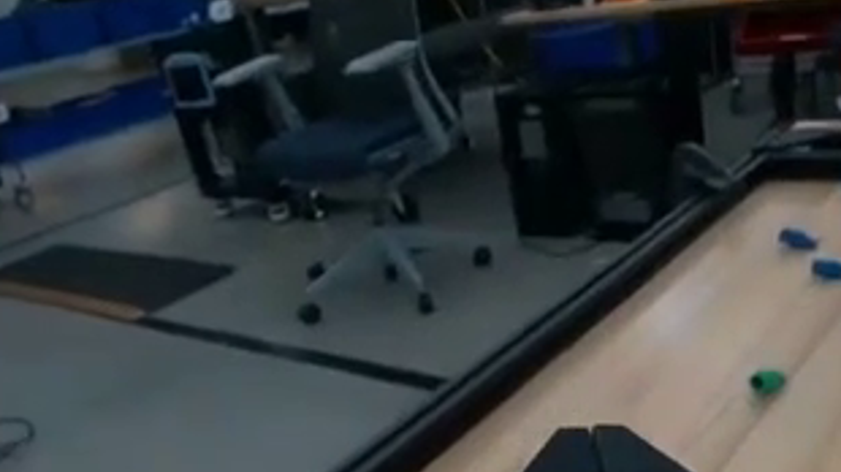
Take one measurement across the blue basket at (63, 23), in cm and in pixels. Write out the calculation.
Physical size ≈ 35.9 cm
Edges: (31, 35), (96, 19)
Apparent size = √((96 - 31)² + (35 - 19)²) = 67 px
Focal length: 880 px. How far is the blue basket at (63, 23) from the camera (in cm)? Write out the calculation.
Depth = focal length × physical size / apparent size = 880 × 35.9 / 67 = 471.5 cm
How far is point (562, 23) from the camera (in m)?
3.24
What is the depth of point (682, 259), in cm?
60.9
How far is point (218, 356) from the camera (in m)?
2.76
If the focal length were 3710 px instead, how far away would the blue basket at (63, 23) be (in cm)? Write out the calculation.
Depth = focal length × physical size / apparent size = 3710 × 35.9 / 67 = 1987.9 cm
